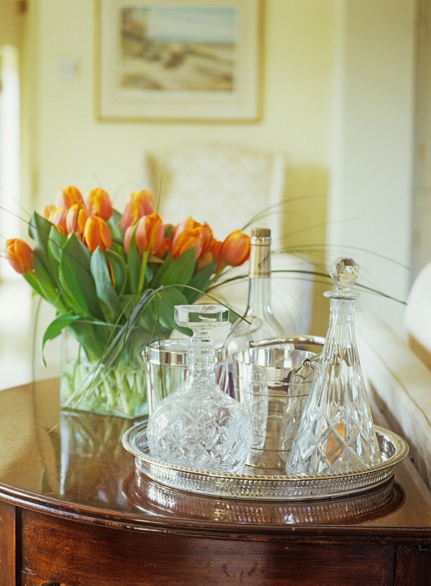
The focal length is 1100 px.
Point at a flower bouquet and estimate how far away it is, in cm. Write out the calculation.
Location: (115, 287)
Edges: (73, 408), (147, 192)
Size in the image = √((147 - 73)² + (408 - 192)²) = 228 px
Actual size ≈ 39.1 cm
Distance = focal length × actual size / size in the image = 1100 × 39.1 / 228 = 188.6 cm
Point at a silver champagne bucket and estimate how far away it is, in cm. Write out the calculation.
Location: (274, 394)
Edges: (266, 467), (281, 338)
Size in the image = √((281 - 266)² + (467 - 338)²) = 130 px
Actual size ≈ 19.0 cm
Distance = focal length × actual size / size in the image = 1100 × 19.0 / 130 = 160.8 cm
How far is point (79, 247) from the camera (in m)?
1.83
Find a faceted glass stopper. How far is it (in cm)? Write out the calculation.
Location: (200, 316)
Edges: (173, 316), (228, 316)
Size in the image = 228 - 173 = 55 px
Actual size ≈ 7.7 cm
Distance = focal length × actual size / size in the image = 1100 × 7.7 / 55 = 154.0 cm
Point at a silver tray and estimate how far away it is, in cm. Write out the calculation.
Location: (265, 478)
Edges: (136, 468), (391, 475)
Size in the image = √((391 - 136)² + (475 - 468)²) = 255 px
Actual size ≈ 34.1 cm
Distance = focal length × actual size / size in the image = 1100 × 34.1 / 255 = 147.1 cm
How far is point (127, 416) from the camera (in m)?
1.91
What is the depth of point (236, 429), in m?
1.51
